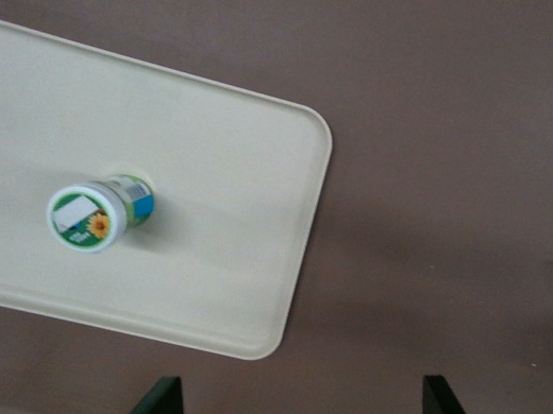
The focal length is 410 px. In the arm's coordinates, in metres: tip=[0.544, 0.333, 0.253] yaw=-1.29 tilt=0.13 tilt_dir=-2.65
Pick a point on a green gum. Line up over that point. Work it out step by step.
Green gum: at (91, 213)
Going straight down, the gripper lands at: (313, 223)
Gap right in the picture ≈ -0.170 m
Gap up in the picture ≈ 0.032 m
Picture right, in the arm's axes = (cos(yaw), sin(yaw)) = (cos(-1.29), sin(-1.29)) = (0.277, -0.961)
Picture up, in the arm's axes = (-sin(yaw), cos(yaw)) = (0.961, 0.277)
Move = gap right · picture right + gap up · picture up = -0.170 · (0.277, -0.961) + 0.032 · (0.961, 0.277) = (-0.016, 0.172) m
New position = tip + move = (0.544, 0.333) + (-0.016, 0.172) = (0.528, 0.505) m
Distance to move = √((-0.016)² + 0.172²) = 0.173 m
Lined up before moving (within 0.02 m)? 0.173 ≥ 0.02, so no
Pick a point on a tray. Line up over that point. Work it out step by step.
Tray: at (230, 196)
Going straight down, the gripper lands at: (313, 223)
Gap right in the picture ≈ -0.081 m
Gap up in the picture ≈ 0.030 m
Picture right, in the arm's axes = (cos(yaw), sin(yaw)) = (cos(-1.29), sin(-1.29)) = (0.277, -0.961)
Picture up, in the arm's axes = (-sin(yaw), cos(yaw)) = (0.961, 0.277)
Move = gap right · picture right + gap up · picture up = -0.081 · (0.277, -0.961) + 0.030 · (0.961, 0.277) = (0.006, 0.086) m
New position = tip + move = (0.544, 0.333) + (0.006, 0.086) = (0.550, 0.419) m
Distance to move = √(0.006² + 0.086²) = 0.086 m
Lined up before moving (within 0.02 m)? 0.086 ≥ 0.02, so no
